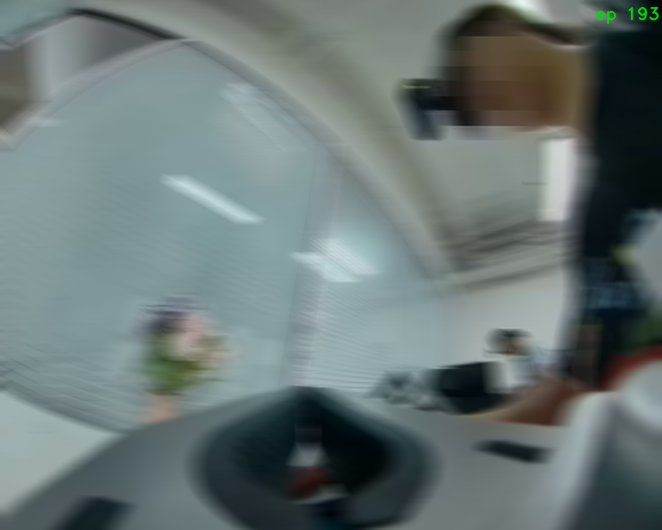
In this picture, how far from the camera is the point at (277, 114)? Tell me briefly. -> Roughly 907 millimetres.
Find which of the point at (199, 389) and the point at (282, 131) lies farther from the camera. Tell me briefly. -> That's the point at (282, 131).
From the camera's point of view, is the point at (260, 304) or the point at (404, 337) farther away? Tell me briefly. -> I'd go with the point at (404, 337).
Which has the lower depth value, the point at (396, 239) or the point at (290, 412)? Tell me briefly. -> The point at (290, 412).
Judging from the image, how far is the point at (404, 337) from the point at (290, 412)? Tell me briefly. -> Looks like 1322 millimetres.
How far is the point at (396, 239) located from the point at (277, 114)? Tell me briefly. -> Around 1202 millimetres.
